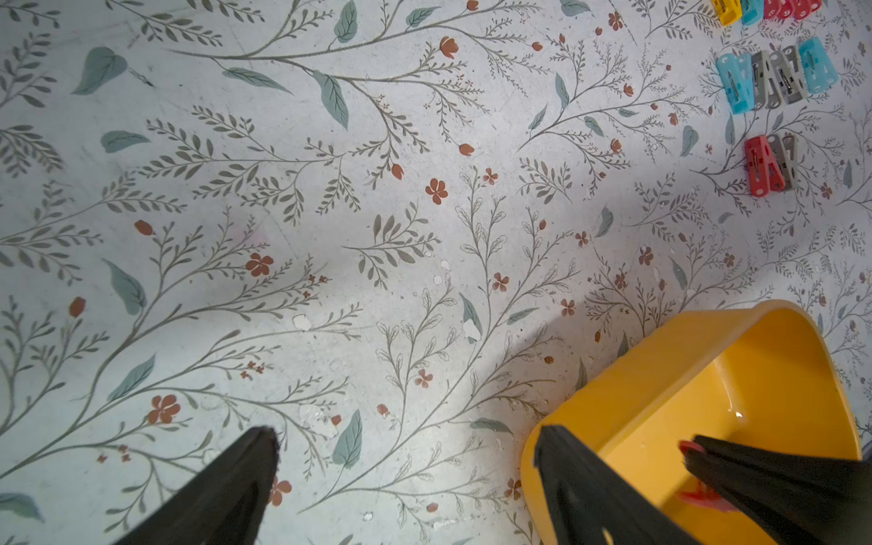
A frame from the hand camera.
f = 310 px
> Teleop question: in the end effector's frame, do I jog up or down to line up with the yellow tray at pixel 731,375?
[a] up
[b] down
[b]
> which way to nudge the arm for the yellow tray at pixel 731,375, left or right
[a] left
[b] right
[b]
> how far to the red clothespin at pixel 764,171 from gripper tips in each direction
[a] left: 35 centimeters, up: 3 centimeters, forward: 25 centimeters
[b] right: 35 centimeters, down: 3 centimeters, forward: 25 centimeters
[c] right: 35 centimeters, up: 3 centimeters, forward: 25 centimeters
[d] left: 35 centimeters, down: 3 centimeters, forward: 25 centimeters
[c]
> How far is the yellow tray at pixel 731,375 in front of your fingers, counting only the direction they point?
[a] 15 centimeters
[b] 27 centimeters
[a]
